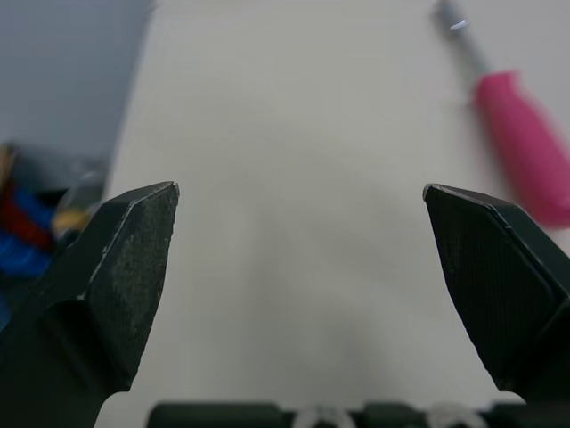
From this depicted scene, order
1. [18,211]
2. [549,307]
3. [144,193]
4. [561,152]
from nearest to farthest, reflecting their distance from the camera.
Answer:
[549,307], [144,193], [561,152], [18,211]

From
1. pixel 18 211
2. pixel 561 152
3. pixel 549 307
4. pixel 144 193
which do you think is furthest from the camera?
pixel 18 211

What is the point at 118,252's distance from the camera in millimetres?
62

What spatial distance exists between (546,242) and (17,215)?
1067 mm

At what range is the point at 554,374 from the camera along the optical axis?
0.188ft

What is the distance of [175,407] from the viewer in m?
0.045

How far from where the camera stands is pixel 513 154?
17.1 cm

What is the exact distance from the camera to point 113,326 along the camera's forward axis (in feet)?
0.198

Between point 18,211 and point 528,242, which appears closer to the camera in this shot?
point 528,242

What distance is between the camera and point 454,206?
0.084 metres

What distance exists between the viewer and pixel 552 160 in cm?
15.7

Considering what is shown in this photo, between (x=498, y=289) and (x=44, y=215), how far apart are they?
105.9 cm

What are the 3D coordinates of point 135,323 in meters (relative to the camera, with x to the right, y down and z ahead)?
(-0.030, 0.022, 0.069)

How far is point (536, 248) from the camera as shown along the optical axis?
0.200 ft

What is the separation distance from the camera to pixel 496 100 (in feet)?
0.633

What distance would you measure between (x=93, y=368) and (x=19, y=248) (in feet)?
3.295

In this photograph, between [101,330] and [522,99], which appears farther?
[522,99]

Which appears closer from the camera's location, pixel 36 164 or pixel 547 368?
pixel 547 368

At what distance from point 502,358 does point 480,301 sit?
11 millimetres

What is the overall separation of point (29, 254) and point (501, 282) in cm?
104.3

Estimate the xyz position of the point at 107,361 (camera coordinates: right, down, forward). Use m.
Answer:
(-0.032, 0.026, 0.061)

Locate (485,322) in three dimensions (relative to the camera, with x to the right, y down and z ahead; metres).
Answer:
(0.041, 0.022, 0.070)
